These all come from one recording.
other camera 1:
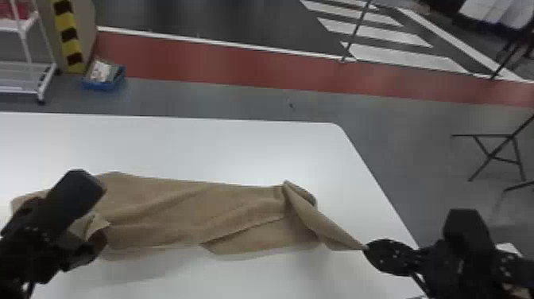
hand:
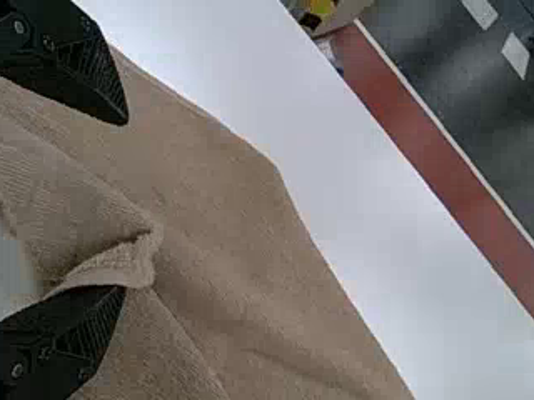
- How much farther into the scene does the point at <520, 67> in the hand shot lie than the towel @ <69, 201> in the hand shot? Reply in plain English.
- With the towel @ <69, 201> in the hand shot set to zero depth, the point at <520, 67> in the hand shot sits at 5492 millimetres.
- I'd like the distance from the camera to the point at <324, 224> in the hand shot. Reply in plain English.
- The estimated depth of the point at <324, 224> in the hand shot from the camera is 337 millimetres.
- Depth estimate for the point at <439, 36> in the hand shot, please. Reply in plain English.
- Looking through the camera, the point at <439, 36> in the hand shot is about 3948 millimetres away.
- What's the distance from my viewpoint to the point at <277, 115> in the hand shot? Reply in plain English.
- The point at <277, 115> in the hand shot is at a depth of 368 millimetres.
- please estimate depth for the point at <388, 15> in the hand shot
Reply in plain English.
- Judging by eye, the point at <388, 15> in the hand shot is 3267 millimetres from the camera.
